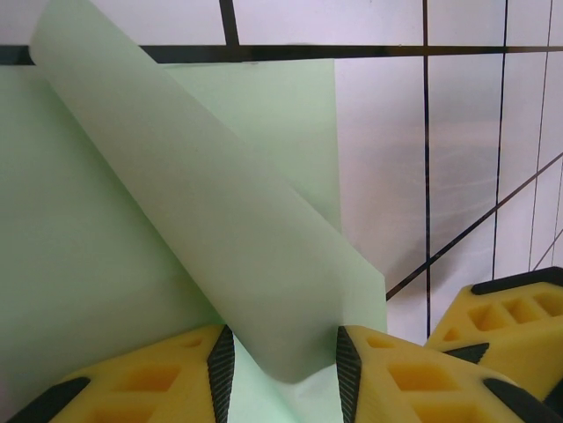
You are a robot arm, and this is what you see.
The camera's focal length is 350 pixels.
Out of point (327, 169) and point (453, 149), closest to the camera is point (327, 169).
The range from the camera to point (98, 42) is 0.064m.
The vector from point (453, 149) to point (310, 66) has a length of 0.111m.
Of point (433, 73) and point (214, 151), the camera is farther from point (433, 73).
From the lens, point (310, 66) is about 0.104m away.
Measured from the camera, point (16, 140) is 0.060m away.
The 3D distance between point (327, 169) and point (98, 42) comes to 0.073m.
